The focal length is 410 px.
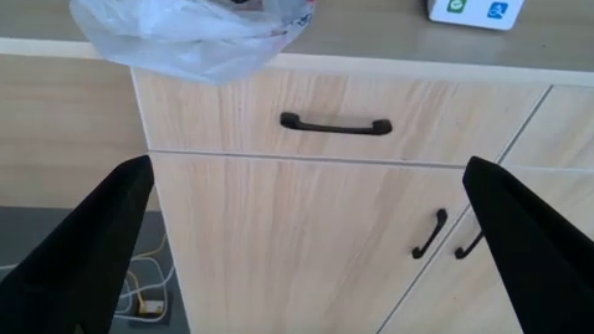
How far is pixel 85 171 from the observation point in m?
1.17

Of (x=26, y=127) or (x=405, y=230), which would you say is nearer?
(x=405, y=230)

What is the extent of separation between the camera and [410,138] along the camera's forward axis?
1.618 feet

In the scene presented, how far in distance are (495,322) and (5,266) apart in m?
1.30

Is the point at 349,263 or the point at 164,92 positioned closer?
the point at 164,92

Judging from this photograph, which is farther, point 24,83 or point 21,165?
point 21,165

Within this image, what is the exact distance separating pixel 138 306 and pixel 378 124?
94.6cm

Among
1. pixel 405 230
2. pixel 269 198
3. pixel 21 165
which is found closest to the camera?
pixel 269 198

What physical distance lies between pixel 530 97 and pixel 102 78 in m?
0.86

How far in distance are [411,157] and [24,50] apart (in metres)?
0.43

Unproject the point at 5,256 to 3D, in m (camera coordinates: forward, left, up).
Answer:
(1.170, 0.854, -0.262)

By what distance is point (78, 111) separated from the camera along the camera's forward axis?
1.01 metres

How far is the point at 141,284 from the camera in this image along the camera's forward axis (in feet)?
3.78

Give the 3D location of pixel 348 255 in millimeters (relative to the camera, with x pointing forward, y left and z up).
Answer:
(686, -85, -147)

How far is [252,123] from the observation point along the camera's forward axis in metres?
0.47

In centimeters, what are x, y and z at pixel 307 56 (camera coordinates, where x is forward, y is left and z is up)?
(40.5, -1.0, 10.6)

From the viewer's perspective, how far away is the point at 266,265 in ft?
2.30

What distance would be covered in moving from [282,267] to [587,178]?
1.517 ft

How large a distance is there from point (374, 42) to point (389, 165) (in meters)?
0.16

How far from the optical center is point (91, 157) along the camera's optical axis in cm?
112.7

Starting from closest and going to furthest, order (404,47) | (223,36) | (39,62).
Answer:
(223,36) → (404,47) → (39,62)

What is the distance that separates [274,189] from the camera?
0.55m

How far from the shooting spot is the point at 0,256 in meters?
1.17
